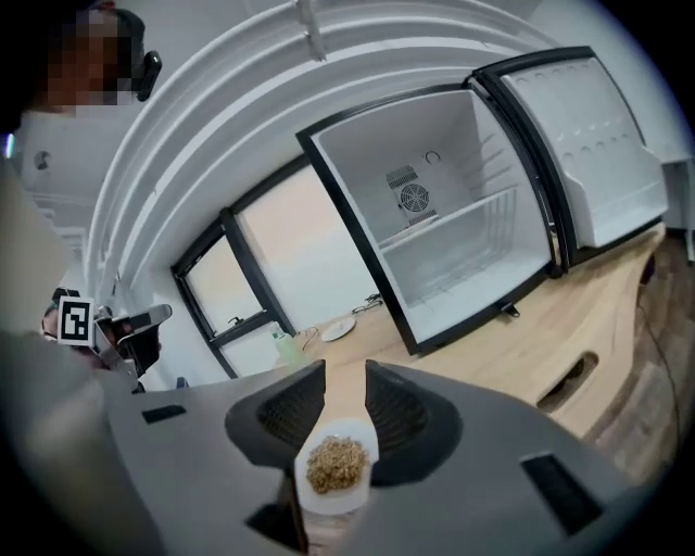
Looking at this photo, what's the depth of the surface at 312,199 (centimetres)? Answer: approx. 103.7 cm
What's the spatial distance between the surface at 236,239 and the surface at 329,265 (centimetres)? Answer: approx. 72.9 cm
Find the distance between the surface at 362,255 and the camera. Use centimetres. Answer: approx. 25.8 cm
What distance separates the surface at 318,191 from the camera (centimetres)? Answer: approx. 102.4 cm
